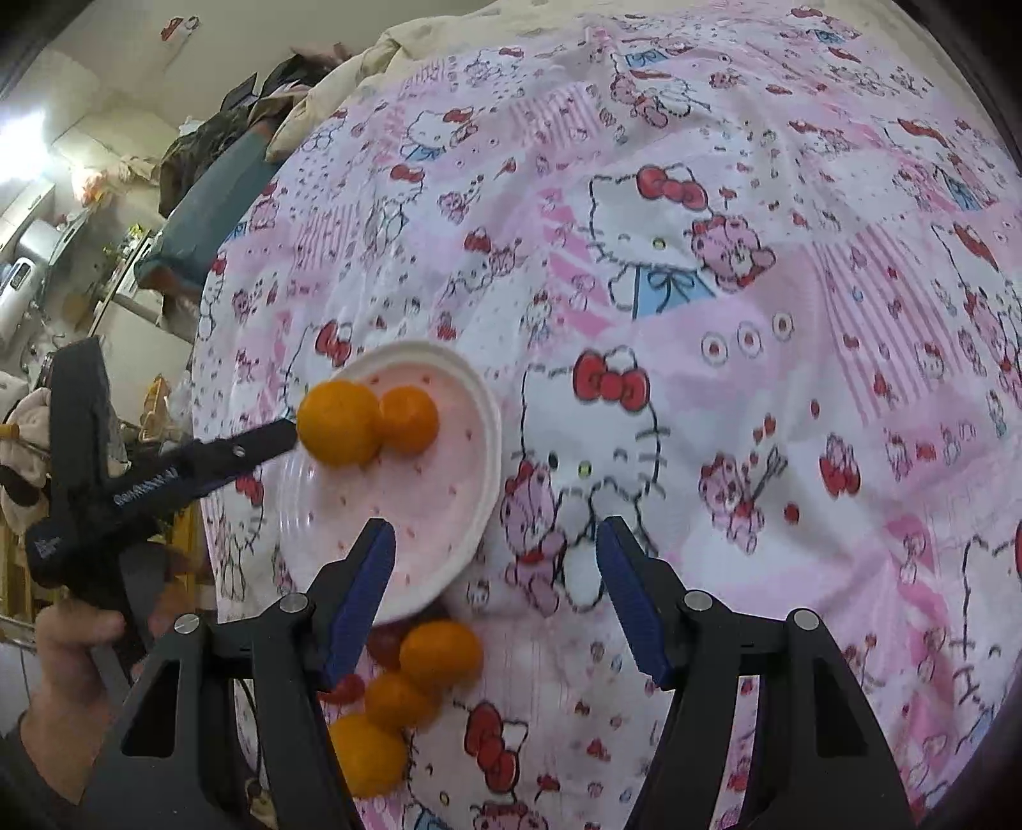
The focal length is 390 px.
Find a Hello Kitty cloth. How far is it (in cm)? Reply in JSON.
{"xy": [734, 382], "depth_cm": 17.5}
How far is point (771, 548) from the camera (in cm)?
14.5
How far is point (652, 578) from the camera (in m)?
0.082
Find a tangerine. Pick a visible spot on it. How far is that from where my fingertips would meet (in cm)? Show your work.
Where the fingertips would meet: at (499, 533), depth ≈ 12.9 cm
Tangerine: at (407, 421), depth ≈ 24.6 cm
Forward = object depth − fingertip depth = 24.6 − 12.9 = 11.7 cm
Right of the fingertips ≈ -5.7 cm
Down from the fingertips ≈ -3.9 cm
Straight-line distance = √(forward² + right² + down²) = √(11.7² + (-5.7)² + (-3.9)²) = 13.6 cm
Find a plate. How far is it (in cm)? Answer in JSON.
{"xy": [488, 472], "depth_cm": 21.3}
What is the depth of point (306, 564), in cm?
25.3
